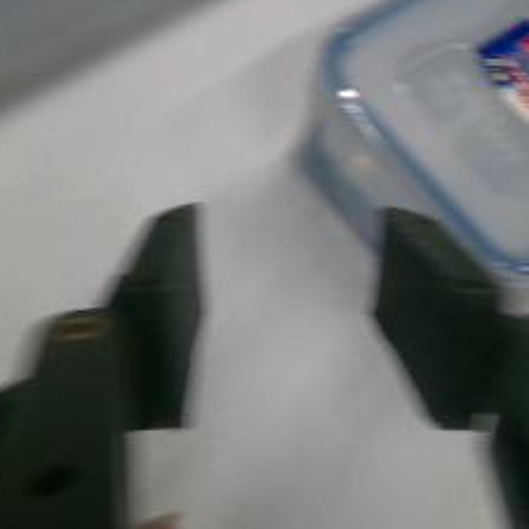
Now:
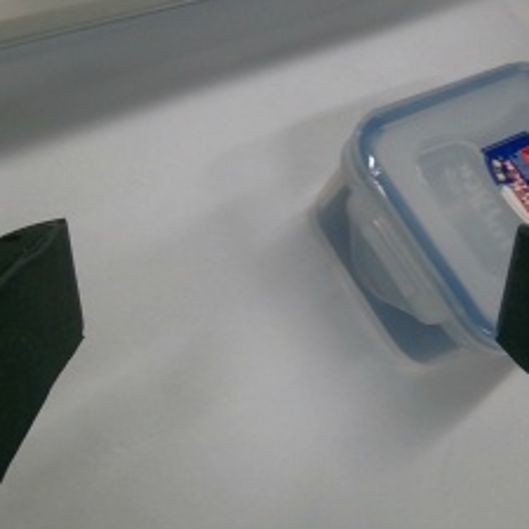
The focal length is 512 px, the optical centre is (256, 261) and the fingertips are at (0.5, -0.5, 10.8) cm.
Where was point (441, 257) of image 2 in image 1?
[441, 186]
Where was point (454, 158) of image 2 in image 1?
[444, 65]
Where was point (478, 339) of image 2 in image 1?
[494, 274]
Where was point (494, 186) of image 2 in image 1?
[493, 91]
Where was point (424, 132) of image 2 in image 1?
[403, 40]
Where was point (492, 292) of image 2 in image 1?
[506, 217]
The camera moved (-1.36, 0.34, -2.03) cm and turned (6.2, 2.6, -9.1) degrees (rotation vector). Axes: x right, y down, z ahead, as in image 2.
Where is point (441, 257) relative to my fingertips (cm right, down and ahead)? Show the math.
In image 1: (441, 186)
Lens distortion: small
With the camera's turn undone = (441, 186) rotated by (-6.2, -2.6, 9.1) degrees = (419, 270)
Shift in x = 419 - 441 = -22 px
Pixels from centre = 419 - 256 = 163 px
Depth = (focal length * move right - pixels from centre * move ahead) / shift = (512 * (-1.36) - 163 * (-2.03)) / (-22) = (-696.32 - (-330.89)) / (-22) = -365.43 / (-22) = 16.6 cm
Right of the camera = (x - centre x) * depth / focal length = (441 - 256) * 16.6 / 512 = 6.0 cm
Down from the camera = (y - centre y) * depth / focal length = (257 - 261) * 16.6 / 512 = -0.1 cm
Offset = (right, down, depth) - fingertips = (6.0, -0.1, 16.6) - (0.5, -0.5, 10.8) = (5.5, 0.4, 5.8) cm
Between the fingers? no
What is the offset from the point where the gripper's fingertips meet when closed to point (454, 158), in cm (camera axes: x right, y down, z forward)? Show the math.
In image 1: (444, 65)
Lens distortion: small
With the camera's turn undone = (444, 65) rotated by (-6.2, -2.6, 9.1) degrees = (436, 157)
Shift in x = 436 - 454 = -18 px
Pixels from centre = 436 - 256 = 180 px
Depth = (focal length * move right - pixels from centre * move ahead) / shift = (512 * (-1.36) - 180 * (-2.03)) / (-18) = (-696.32 - (-365.4)) / (-18) = -330.92 / (-18) = 18.4 cm
Right of the camera = (x - centre x) * depth / focal length = (454 - 256) * 18.4 / 512 = 7.1 cm
Down from the camera = (y - centre y) * depth / focal length = (158 - 261) * 18.4 / 512 = -3.7 cm
Offset = (right, down, depth) - fingertips = (7.1, -3.7, 18.4) - (0.5, -0.5, 10.8) = (6.6, -3.2, 7.6) cm
Between the fingers? no
